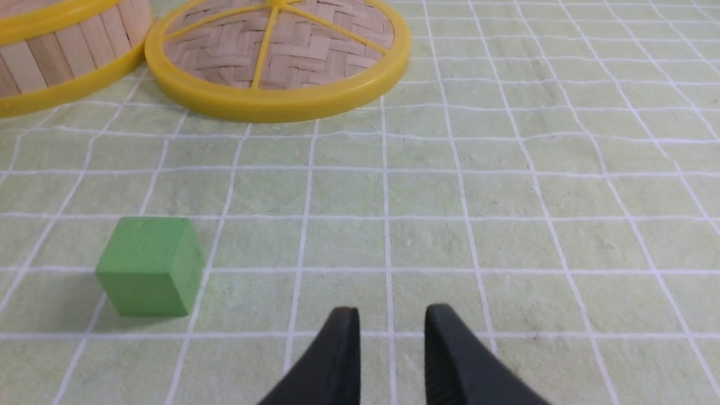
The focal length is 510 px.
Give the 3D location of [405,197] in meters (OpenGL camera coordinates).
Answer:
(0.021, 0.009, -0.310)

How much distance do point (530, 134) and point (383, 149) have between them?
0.105 metres

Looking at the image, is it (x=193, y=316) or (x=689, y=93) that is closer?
(x=193, y=316)

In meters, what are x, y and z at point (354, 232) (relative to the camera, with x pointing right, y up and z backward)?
(-0.009, -0.012, -0.290)

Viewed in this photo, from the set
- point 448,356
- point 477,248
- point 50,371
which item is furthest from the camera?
point 477,248

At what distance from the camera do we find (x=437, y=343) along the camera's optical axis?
9.8 centimetres

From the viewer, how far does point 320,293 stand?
259 millimetres

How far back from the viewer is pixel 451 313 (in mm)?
110

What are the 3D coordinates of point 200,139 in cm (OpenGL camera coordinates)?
(-11.5, 4.9, -34.6)

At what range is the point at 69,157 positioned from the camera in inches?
13.02

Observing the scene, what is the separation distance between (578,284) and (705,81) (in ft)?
0.844

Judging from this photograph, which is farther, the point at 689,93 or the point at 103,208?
the point at 689,93

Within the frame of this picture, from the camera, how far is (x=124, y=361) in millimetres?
231

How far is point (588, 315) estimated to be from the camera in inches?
9.95

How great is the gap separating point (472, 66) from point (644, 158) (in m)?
0.156

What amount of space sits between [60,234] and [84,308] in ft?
0.189

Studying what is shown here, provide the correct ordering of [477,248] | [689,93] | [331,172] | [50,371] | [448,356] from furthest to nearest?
[689,93] → [331,172] → [477,248] → [50,371] → [448,356]

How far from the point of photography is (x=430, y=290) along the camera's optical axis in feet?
0.859

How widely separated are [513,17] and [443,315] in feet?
1.486

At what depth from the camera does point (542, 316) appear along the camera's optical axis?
25.1 cm

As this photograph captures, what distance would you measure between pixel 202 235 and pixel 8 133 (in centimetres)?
17.6

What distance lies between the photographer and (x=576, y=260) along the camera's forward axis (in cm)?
27.7

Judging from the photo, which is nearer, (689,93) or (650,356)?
(650,356)
